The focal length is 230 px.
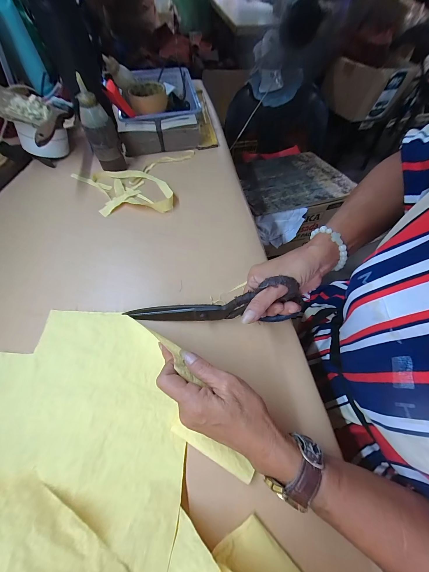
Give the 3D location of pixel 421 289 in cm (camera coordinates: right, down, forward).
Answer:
(15.2, 0.3, 16.5)

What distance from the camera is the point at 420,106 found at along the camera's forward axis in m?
1.841

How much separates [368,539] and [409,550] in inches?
0.98

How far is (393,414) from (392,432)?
0.58 inches

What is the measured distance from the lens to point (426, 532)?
169 mm

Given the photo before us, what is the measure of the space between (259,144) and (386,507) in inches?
47.89

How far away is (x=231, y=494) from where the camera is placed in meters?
0.224

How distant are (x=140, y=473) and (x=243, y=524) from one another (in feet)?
0.353

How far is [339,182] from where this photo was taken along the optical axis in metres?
0.713

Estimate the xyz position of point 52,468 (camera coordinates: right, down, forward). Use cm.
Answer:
(-16.6, 18.6, 23.1)

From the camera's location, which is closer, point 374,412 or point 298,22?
point 374,412

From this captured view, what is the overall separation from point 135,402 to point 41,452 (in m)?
0.103

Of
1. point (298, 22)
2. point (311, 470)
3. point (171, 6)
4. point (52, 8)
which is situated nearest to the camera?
point (311, 470)

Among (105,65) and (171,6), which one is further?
(171,6)

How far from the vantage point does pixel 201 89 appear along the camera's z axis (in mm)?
630

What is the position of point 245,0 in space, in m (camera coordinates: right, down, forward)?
(0.174, -1.614, 1.273)

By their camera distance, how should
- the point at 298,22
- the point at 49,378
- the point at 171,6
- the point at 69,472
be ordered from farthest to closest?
1. the point at 171,6
2. the point at 298,22
3. the point at 49,378
4. the point at 69,472

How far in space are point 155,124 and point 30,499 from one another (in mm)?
579

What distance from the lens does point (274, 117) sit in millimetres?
852

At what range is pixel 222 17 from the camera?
4.326 ft

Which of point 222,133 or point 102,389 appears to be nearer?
point 102,389

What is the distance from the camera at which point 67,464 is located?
232mm

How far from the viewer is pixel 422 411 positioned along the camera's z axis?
0.160 m
